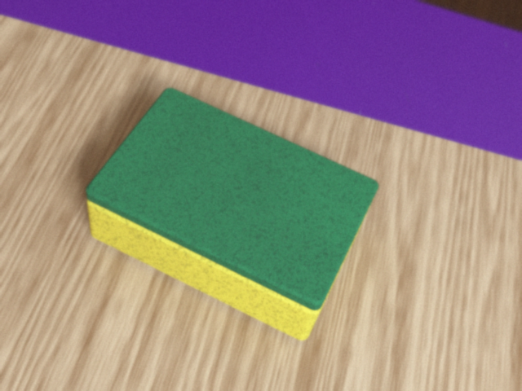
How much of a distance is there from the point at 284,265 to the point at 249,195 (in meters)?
0.030

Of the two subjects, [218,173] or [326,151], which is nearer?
[218,173]

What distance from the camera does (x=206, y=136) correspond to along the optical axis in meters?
0.274

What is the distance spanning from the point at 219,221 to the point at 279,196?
24 mm

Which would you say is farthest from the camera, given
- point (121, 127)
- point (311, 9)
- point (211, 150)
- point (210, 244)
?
point (311, 9)

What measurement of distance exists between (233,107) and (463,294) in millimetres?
127

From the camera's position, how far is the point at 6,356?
248 millimetres

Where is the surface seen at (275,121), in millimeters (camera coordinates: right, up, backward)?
(6, 33, -324)

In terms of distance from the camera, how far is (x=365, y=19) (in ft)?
1.225

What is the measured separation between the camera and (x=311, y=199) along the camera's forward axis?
0.864ft

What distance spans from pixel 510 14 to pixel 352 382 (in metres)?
1.369

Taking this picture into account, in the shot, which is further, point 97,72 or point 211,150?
point 97,72

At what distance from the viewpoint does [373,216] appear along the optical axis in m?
0.302

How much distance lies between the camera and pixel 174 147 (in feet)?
0.881

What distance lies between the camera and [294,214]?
259 millimetres

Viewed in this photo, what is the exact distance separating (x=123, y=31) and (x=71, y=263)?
5.00 inches

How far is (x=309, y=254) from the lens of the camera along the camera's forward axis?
0.250m

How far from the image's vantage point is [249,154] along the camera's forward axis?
0.271m

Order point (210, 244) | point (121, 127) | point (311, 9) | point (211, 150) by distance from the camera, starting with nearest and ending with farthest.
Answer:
point (210, 244), point (211, 150), point (121, 127), point (311, 9)

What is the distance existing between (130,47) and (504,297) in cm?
19.8

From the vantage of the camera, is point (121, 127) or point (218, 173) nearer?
point (218, 173)

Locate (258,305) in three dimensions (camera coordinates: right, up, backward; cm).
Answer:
(-0.1, -3.9, -25.8)

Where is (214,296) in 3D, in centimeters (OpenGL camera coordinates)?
(-1.7, -3.7, -26.8)
